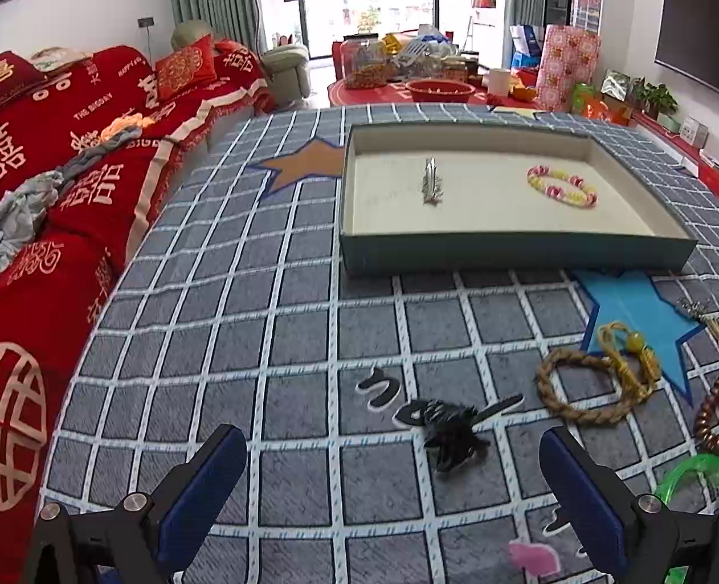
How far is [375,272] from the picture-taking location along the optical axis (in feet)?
0.744

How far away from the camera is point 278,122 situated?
19.85 inches

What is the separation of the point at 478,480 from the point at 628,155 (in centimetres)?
52.0

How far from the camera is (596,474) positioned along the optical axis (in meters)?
0.066

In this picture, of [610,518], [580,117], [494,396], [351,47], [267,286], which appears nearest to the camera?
[610,518]

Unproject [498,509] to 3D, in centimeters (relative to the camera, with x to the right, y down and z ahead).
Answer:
(5.8, 9.2, 12.1)

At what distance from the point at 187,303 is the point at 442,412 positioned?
188 mm

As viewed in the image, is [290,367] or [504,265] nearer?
[290,367]

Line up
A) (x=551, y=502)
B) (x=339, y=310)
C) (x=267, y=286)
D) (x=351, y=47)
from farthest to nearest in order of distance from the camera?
1. (x=351, y=47)
2. (x=267, y=286)
3. (x=339, y=310)
4. (x=551, y=502)

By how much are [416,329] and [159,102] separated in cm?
226.5

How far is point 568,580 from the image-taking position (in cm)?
8.9

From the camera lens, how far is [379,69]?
3.484ft

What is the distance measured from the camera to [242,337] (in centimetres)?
20.4

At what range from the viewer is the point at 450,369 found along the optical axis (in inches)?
6.87

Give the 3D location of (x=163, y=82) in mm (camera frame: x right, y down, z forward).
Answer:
(-1221, -1306, 1630)

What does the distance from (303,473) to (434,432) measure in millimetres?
64

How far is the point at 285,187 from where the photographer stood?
33.2 cm

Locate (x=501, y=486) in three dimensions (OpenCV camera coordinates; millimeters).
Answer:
(61, 85, 128)

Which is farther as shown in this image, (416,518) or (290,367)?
(290,367)

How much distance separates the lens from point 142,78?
1530 millimetres

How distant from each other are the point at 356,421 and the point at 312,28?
16.293 feet

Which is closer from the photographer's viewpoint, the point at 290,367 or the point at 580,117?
the point at 290,367

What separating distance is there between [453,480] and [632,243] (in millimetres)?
206
